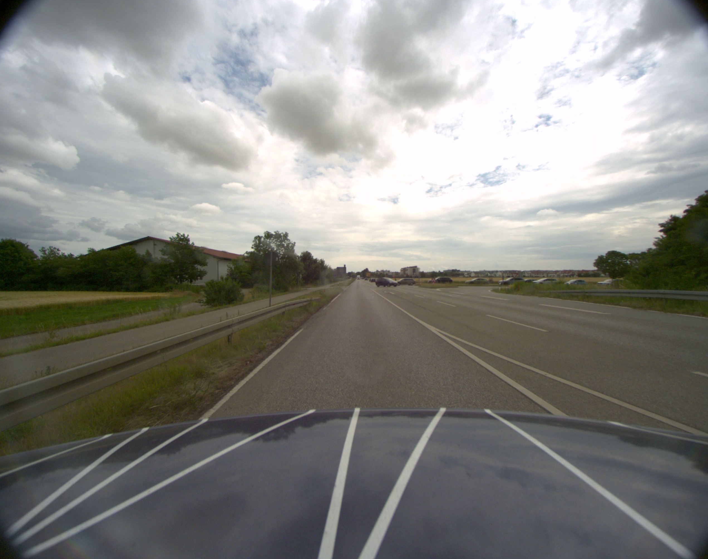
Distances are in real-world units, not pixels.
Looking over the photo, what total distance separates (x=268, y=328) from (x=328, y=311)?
5893mm

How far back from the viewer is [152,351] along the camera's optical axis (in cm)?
683

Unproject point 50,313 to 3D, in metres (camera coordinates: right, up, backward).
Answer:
(-19.88, -2.24, -16.89)

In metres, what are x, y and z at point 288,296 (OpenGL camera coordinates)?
(-6.81, -1.76, -26.42)

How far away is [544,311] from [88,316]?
25.9 m

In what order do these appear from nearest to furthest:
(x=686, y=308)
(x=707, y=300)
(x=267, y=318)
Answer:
(x=267, y=318), (x=707, y=300), (x=686, y=308)

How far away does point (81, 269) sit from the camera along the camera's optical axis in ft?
120

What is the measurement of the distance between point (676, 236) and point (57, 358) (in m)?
33.7

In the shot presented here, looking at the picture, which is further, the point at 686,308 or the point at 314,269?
the point at 314,269

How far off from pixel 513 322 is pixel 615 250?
7558 cm

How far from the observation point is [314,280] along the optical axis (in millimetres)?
67069

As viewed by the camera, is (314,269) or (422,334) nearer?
(422,334)

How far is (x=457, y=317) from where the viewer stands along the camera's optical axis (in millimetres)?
9857

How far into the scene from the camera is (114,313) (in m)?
17.8

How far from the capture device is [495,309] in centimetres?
1185

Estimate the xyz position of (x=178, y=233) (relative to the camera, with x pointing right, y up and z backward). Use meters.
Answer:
(-27.84, 7.23, -40.64)

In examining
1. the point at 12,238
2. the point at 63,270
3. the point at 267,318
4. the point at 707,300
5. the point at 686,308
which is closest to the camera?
the point at 267,318

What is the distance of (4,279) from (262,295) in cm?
4081

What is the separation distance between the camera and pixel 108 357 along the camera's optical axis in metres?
6.34

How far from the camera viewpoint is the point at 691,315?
8.45 meters

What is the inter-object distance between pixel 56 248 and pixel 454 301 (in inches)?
3555

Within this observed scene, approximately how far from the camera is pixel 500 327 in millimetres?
7870
